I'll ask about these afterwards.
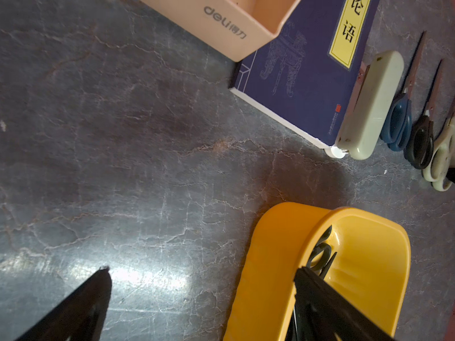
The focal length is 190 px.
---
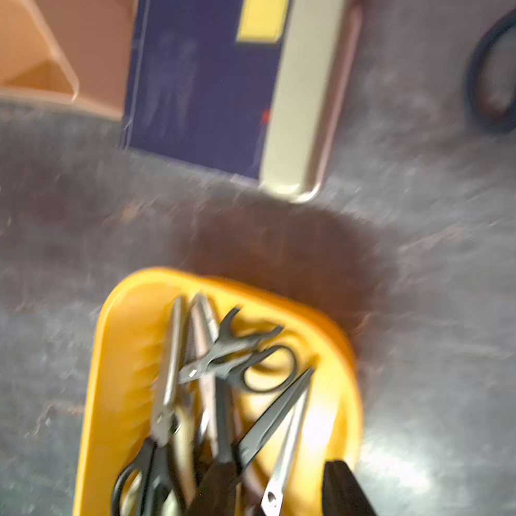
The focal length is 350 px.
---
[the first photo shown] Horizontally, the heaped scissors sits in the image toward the right.
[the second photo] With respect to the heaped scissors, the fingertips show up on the right side of the frame.
